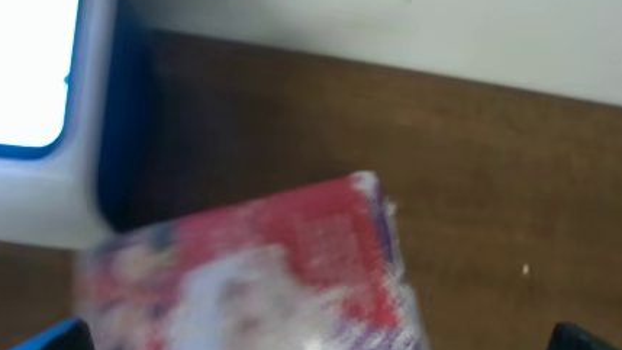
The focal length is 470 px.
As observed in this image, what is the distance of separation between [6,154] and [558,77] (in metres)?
0.267

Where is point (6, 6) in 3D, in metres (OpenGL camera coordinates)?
(-0.124, 0.068, -0.191)

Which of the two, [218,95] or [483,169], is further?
[218,95]

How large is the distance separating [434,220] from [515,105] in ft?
0.275

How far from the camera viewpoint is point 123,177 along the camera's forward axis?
0.230m

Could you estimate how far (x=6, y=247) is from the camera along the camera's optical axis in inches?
9.48

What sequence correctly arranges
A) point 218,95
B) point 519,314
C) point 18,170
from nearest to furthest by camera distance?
point 18,170
point 519,314
point 218,95

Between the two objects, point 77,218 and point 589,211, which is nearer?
point 77,218

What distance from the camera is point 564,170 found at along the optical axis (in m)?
0.247

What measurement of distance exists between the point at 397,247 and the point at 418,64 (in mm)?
106

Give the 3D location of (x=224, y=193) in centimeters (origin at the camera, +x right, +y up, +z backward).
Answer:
(-4.5, -1.0, -24.8)

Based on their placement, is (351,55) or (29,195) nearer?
(29,195)

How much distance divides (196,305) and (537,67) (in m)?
0.213

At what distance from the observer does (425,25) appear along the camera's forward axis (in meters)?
0.240

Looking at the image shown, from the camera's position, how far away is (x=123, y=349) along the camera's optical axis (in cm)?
21.9

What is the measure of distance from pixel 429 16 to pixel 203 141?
0.443ft

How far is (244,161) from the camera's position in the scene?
25.4cm

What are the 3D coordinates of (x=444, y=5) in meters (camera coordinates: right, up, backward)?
(0.064, 0.081, -0.225)

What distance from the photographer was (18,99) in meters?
0.188

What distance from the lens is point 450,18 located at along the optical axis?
231 mm

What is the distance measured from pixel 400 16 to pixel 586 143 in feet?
0.400

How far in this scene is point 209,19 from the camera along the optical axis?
272mm

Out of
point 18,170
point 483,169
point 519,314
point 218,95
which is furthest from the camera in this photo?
point 218,95
